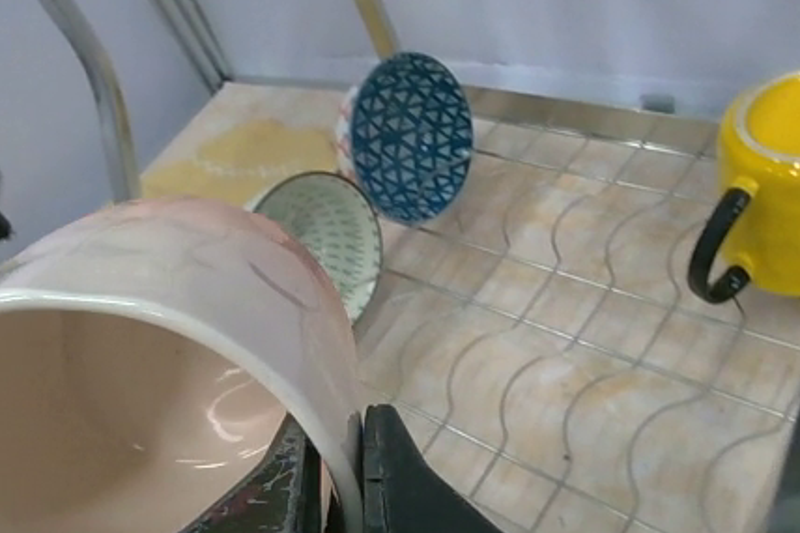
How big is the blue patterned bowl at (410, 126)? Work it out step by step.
Real span: about 11.8 cm
Edge pixels: (411, 53), (411, 223)
Apparent span = 223 - 53 = 170 px
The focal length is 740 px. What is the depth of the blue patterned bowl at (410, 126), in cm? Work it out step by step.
Distance from the camera = focal length * real span / apparent span = 740 * 11.8 / 170 = 51.4 cm
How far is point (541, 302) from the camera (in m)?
0.504
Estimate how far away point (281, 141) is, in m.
0.732
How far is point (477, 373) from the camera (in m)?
0.486
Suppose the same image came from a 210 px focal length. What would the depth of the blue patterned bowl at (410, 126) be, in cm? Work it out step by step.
Distance from the camera = focal length * real span / apparent span = 210 * 11.8 / 170 = 14.6 cm
